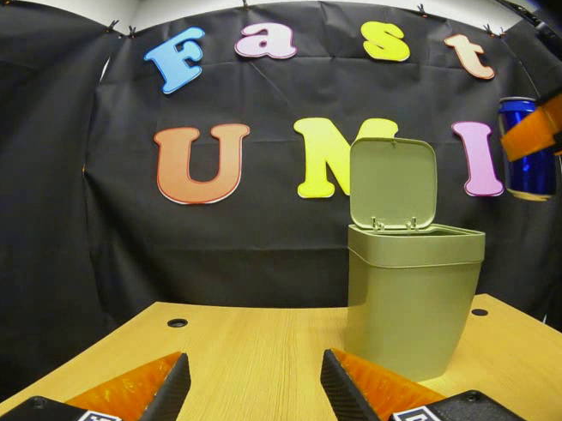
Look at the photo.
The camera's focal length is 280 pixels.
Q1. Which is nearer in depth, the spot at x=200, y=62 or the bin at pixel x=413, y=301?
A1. bin at pixel x=413, y=301

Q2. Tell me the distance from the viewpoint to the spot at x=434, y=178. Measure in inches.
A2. 20.6

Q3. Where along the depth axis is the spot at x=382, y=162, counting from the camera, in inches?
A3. 20.8

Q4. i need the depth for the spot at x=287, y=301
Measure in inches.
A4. 31.8

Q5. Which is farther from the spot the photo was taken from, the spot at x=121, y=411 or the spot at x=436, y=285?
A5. spot at x=436, y=285

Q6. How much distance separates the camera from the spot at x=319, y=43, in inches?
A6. 36.4

